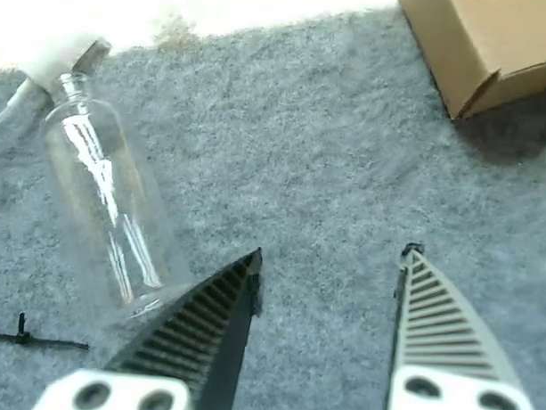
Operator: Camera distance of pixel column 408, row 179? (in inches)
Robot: Looks like 7 in.
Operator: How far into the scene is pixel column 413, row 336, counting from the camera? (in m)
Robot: Approximately 0.09 m.
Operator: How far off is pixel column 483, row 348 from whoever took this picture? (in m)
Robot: Its depth is about 0.09 m.
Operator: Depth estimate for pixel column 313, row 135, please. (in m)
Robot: Estimated at 0.19 m.
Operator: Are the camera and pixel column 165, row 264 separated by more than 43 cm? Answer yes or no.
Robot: No.
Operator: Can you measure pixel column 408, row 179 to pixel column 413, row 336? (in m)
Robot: approx 0.10 m
